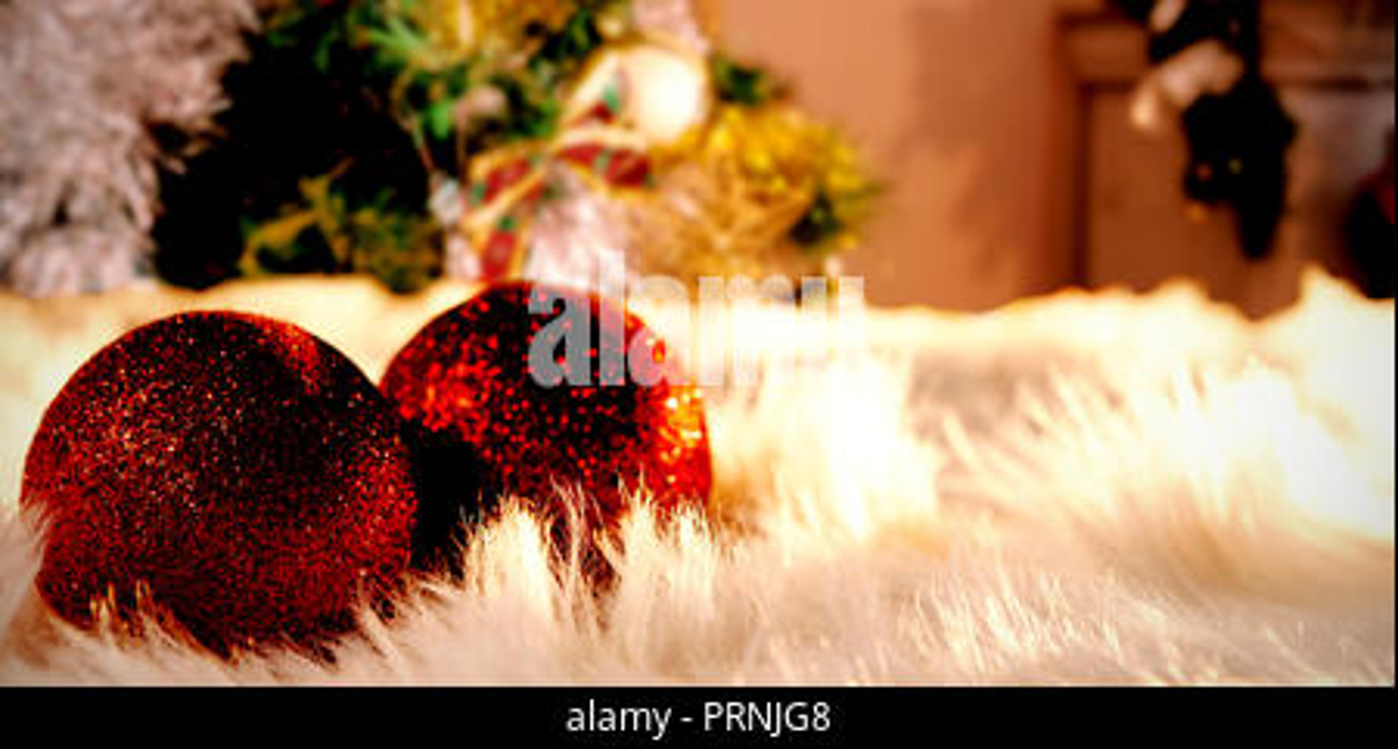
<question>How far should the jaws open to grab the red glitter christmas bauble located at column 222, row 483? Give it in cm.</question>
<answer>Something like 7.5 cm.</answer>
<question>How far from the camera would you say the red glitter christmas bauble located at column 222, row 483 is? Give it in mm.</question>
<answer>About 347 mm from the camera.</answer>
